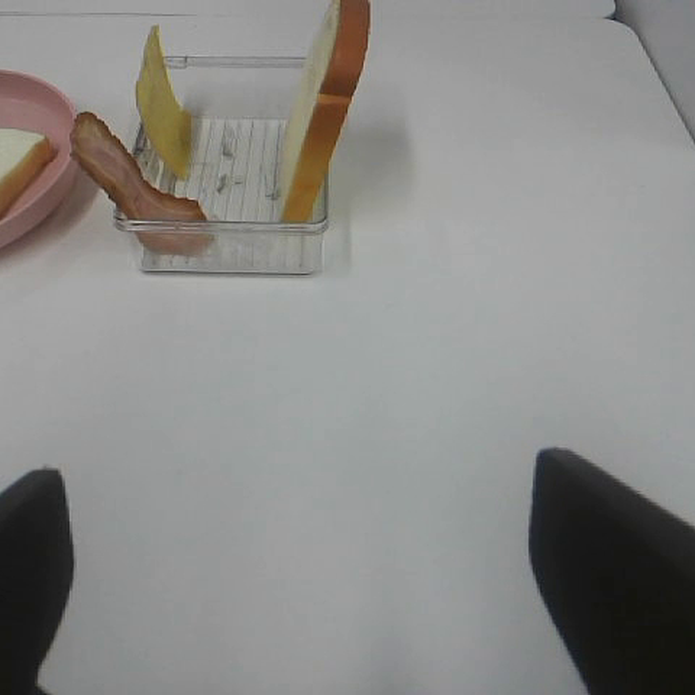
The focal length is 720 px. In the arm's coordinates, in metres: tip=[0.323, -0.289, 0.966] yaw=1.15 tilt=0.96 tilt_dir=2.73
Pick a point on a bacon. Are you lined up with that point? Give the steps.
Bacon: pixel (104, 158)
Going straight down, the gripper lands: below the picture
Error right in the picture ≈ -0.106 m
Error up in the picture ≈ 0.284 m
Picture right, in the arm's axes = (cos(yaw), sin(yaw)) = (cos(1.15), sin(1.15)) = (0.408, 0.913)
Picture up, in the arm's axes = (-sin(yaw), cos(yaw)) = (-0.913, 0.408)
Move = error right * picture right + error up * picture up = -0.106 * (0.408, 0.913) + 0.284 * (-0.913, 0.408) = (-0.303, 0.019) m
Goal = tip + move = (0.323, -0.289) + (-0.303, 0.019) = (0.020, -0.270) m
Distance to move = sqrt((-0.303)^2 + 0.019^2) = 0.304 m
Lined up (within 0.02 m)? 0.304 >= 0.02, so no
